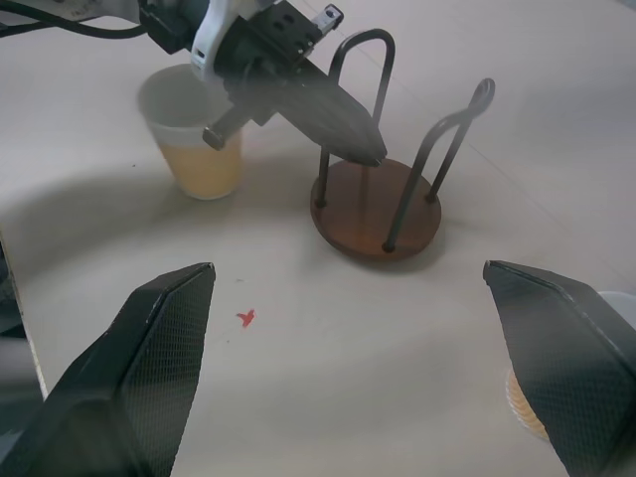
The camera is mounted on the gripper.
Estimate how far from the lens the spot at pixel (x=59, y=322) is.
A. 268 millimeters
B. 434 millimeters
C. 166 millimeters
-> A. 268 millimeters
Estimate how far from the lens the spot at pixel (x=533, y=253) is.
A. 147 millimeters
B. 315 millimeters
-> B. 315 millimeters
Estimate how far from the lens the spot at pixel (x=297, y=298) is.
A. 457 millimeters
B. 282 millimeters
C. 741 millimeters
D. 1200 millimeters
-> B. 282 millimeters
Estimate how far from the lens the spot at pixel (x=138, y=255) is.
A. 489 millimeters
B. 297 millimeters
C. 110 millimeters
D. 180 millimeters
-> B. 297 millimeters
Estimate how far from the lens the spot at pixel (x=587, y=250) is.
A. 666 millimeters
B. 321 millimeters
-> B. 321 millimeters
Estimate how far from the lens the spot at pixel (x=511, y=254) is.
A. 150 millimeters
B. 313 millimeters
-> B. 313 millimeters
